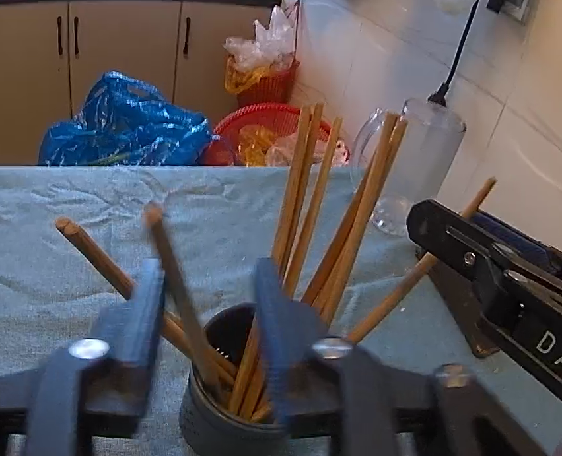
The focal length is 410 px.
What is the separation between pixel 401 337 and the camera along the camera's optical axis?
375 mm

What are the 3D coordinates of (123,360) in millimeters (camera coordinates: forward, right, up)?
(78, -32, -29)

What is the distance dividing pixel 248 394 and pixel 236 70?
1.06 meters

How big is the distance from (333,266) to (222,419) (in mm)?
99

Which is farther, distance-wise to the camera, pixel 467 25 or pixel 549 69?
pixel 467 25

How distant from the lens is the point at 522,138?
0.52m

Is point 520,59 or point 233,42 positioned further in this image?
point 233,42

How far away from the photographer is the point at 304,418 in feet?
0.25

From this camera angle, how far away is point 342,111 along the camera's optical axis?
0.97 meters

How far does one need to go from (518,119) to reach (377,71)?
38.4 cm

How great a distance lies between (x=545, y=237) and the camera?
1.632ft

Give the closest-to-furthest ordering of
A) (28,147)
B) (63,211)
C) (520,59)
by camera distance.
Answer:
(63,211), (520,59), (28,147)

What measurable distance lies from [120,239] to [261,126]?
23.70 inches

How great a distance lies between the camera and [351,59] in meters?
0.91

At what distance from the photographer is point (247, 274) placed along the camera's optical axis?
15.49 inches

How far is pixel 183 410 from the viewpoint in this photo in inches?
9.83

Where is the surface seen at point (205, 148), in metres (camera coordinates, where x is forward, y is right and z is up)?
(0.698, -0.132, 0.140)
